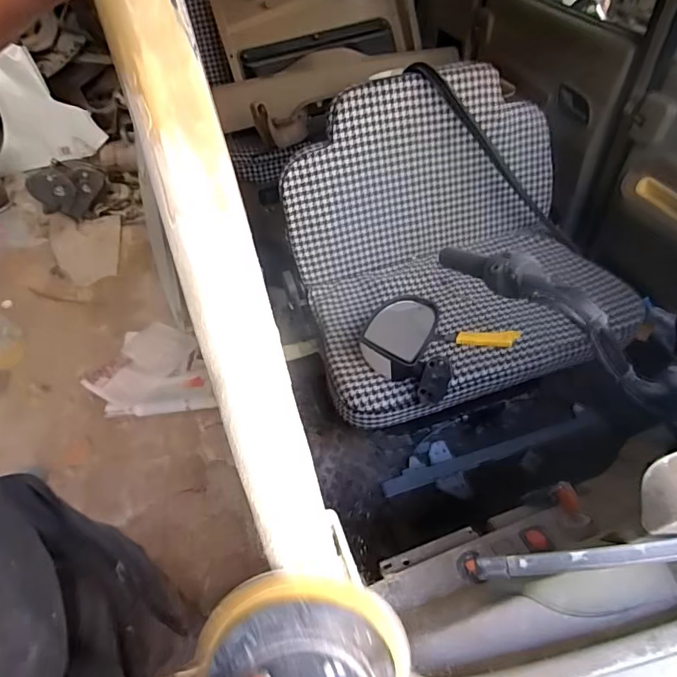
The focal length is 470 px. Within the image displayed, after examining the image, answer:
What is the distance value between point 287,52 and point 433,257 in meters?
0.918

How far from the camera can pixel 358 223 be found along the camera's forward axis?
1096mm

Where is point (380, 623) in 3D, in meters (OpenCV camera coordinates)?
(0.024, 0.165, 0.272)

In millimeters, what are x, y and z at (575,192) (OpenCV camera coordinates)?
(634, -392, 1256)

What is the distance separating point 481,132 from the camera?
106.6 centimetres

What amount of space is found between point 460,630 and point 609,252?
1.059 meters

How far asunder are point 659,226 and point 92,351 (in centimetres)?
186.9

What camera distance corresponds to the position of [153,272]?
2.115 metres

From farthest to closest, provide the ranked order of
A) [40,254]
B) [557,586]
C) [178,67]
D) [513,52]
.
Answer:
[40,254]
[513,52]
[557,586]
[178,67]

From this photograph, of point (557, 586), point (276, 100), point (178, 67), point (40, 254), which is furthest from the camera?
point (40, 254)

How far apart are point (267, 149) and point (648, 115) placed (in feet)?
3.210

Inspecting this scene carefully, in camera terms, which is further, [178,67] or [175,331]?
[175,331]

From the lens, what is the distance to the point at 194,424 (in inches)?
61.25

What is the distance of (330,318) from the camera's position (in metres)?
1.066

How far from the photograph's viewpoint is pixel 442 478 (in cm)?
109.7

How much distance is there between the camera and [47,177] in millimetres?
2130

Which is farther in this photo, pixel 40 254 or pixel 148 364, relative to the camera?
pixel 40 254

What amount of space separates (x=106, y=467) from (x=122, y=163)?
5.854 feet

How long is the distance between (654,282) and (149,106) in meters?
1.198

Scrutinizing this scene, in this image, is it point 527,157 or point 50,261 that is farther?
point 50,261

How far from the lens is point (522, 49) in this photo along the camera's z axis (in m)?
1.300

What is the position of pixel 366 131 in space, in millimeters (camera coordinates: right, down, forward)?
(60, -443, 1002)

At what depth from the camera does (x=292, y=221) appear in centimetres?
105.3
